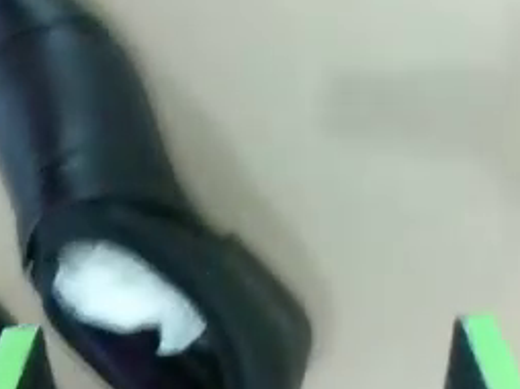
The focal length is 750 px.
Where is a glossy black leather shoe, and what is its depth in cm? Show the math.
Pixel: (56, 91)
Opposite edges: (23, 253), (166, 154)
Size in pixels = sqrt((166 - 23)^2 + (253 - 154)^2) = 174 px
True size: about 7.5 cm
Depth = focal length * true size / size in pixels = 750 * 7.5 / 174 = 32.3 cm
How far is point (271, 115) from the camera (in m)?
0.35
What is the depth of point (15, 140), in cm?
32.1
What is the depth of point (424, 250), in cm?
33.5
